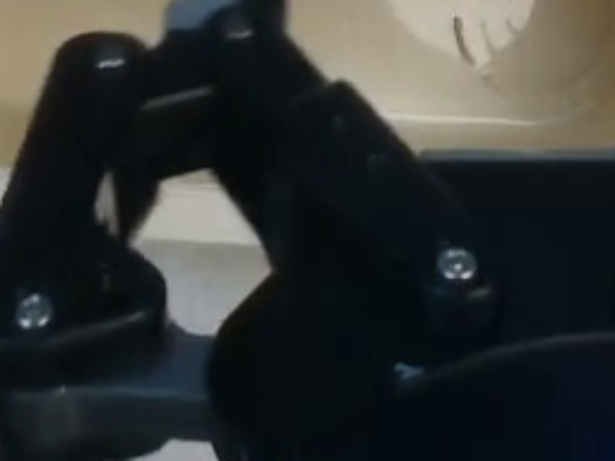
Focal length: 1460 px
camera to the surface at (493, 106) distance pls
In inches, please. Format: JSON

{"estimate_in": 24.4}

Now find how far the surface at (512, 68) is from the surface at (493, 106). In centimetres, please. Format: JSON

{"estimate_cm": 1.8}

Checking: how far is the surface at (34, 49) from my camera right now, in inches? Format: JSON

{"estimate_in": 24.3}

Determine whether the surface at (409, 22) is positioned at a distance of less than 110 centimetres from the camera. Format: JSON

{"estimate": true}

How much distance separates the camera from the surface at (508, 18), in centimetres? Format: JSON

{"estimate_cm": 61.8}

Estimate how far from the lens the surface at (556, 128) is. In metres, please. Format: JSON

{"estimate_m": 0.618}

